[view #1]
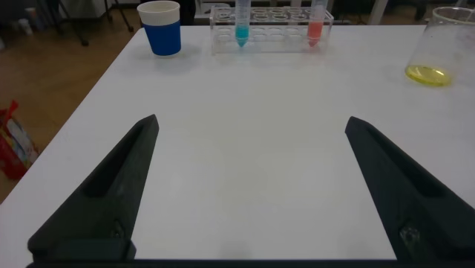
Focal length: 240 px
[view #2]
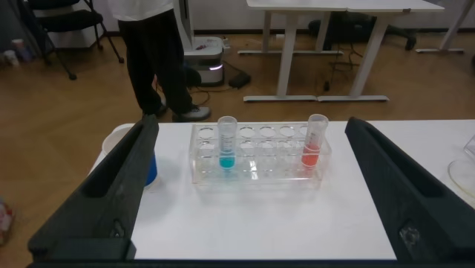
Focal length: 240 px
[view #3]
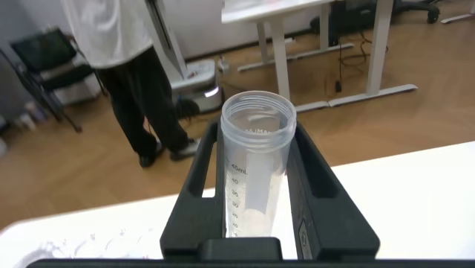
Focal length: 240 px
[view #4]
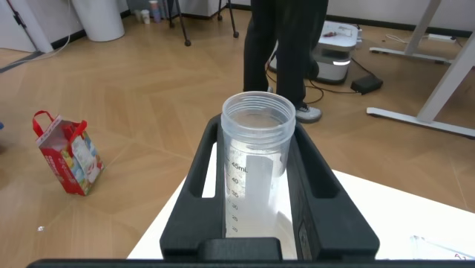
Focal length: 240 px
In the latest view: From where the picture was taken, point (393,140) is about 1.30 m away.
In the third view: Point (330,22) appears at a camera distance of 2.46 m.
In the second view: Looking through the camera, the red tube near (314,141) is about 0.39 m away.
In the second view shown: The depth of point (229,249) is 0.34 m.
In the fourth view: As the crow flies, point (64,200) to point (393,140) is 1.65 m.
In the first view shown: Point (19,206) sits 0.25 m from the camera.
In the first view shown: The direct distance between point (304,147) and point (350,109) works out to 0.12 m.
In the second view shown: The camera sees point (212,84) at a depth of 2.10 m.
